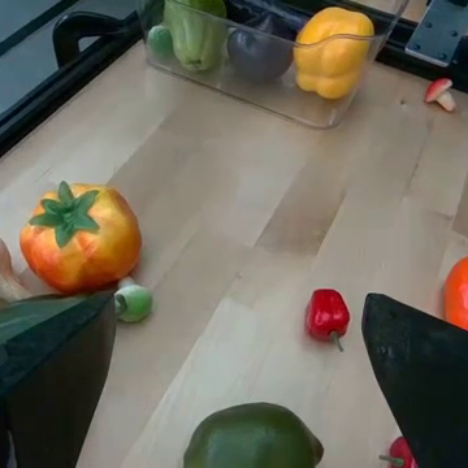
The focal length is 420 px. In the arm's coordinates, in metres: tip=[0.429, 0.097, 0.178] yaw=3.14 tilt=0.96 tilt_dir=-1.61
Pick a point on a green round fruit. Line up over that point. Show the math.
Green round fruit: at (251, 436)
Where the gripper would land: (212, 429)
Error right in the image ≈ 0.020 m
Error up in the image ≈ -0.005 m
Image right, in the arm's axes = (cos(yaw), sin(yaw)) = (cos(3.14), sin(3.14)) = (-1.000, 0.002)
Image up, in the arm's axes = (-sin(yaw), cos(yaw)) = (-0.002, -1.000)
Move = error right × image right + error up × image up = 0.020 × (-1.000, 0.002) + (-0.005) × (-0.002, -1.000) = (-0.020, 0.005) m
Target = tip + move = (0.429, 0.097) + (-0.020, 0.005) = (0.409, 0.102) m
Length of the move = √((-0.020)² + 0.005²) = 0.021 m
Lined up to begin with (within 0.02 m)? 0.021 ≥ 0.02, so no
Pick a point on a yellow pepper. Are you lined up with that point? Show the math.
Yellow pepper: at (329, 57)
Where the gripper would land: (212, 429)
Error right in the image ≈ 0.112 m
Error up in the image ≈ 0.320 m
Image right, in the arm's axes = (cos(yaw), sin(yaw)) = (cos(3.14), sin(3.14)) = (-1.000, 0.002)
Image up, in the arm's axes = (-sin(yaw), cos(yaw)) = (-0.002, -1.000)
Move = error right × image right + error up × image up = 0.112 × (-1.000, 0.002) + 0.320 × (-0.002, -1.000) = (-0.113, -0.320) m
Target = tip + move = (0.429, 0.097) + (-0.113, -0.320) = (0.316, -0.223) m
Length of the move = √((-0.113)² + (-0.320)²) = 0.339 m
Lined up (within 0.02 m)? 0.339 ≥ 0.02, so no
